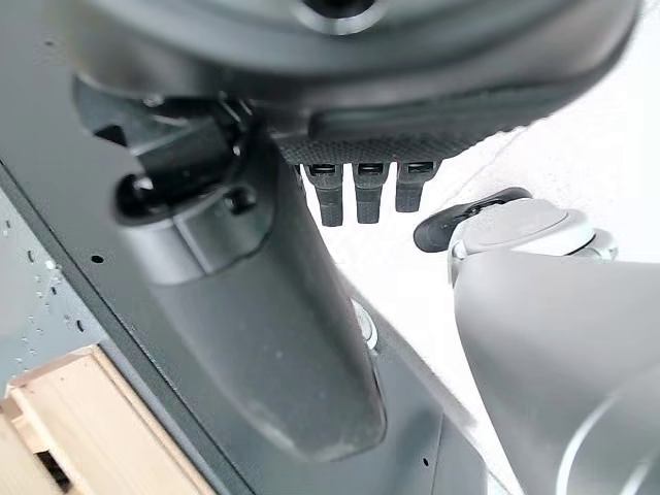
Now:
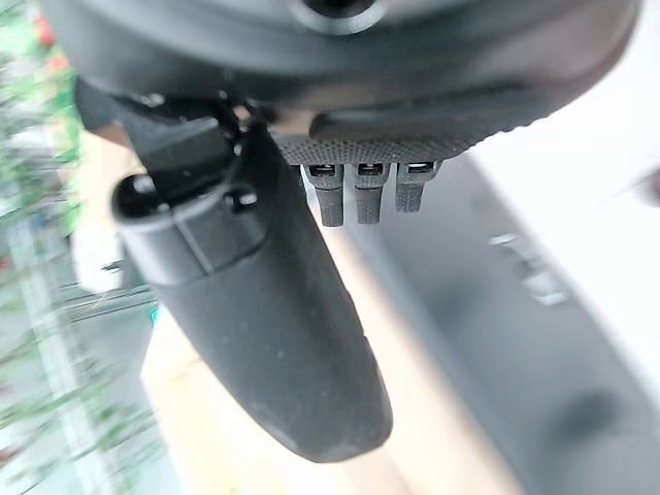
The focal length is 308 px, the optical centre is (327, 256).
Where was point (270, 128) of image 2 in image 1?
on the gripper
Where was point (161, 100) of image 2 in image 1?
on the gripper
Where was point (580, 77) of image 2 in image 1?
on the gripper
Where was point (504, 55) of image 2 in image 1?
on the gripper
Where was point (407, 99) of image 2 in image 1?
on the gripper
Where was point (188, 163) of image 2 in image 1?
on the gripper
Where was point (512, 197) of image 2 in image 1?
hidden
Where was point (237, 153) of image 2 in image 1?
on the gripper
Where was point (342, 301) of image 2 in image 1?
on the gripper
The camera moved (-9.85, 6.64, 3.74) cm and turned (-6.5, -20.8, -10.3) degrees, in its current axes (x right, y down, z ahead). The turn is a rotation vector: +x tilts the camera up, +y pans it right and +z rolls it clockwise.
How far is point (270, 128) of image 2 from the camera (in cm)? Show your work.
Match in image 1: it moves with the camera, so can't triangulate
Estimated depth ≈ 6.0 cm
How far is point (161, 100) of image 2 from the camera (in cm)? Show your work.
Match in image 1: it moves with the camera, so can't triangulate
Estimated depth ≈ 5.0 cm
